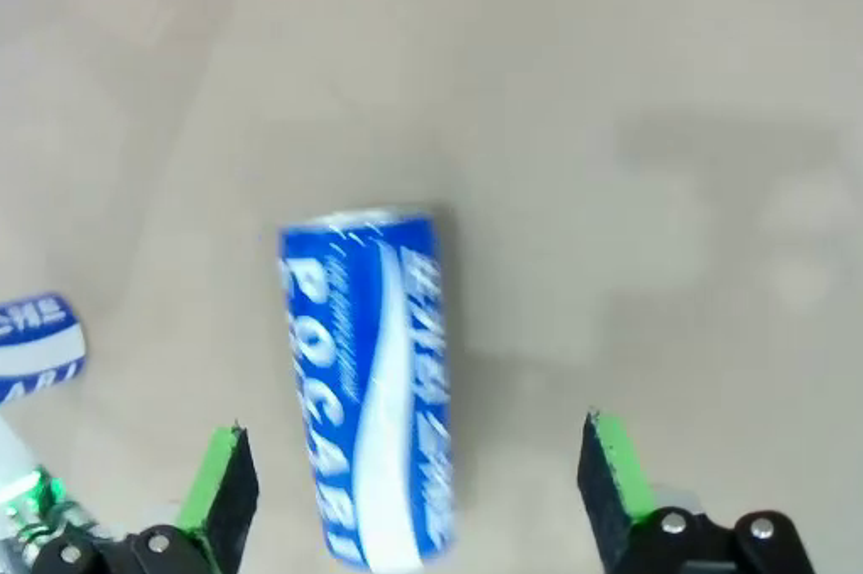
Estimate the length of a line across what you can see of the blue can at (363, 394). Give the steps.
Real size ≈ 5.1 cm
Opposite edges: (300, 402), (448, 384)
Size in the image = √((448 - 300)² + (402 - 384)²) = 149 px
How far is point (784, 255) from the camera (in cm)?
18.4
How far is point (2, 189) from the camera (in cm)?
33.3
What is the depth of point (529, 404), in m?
0.23
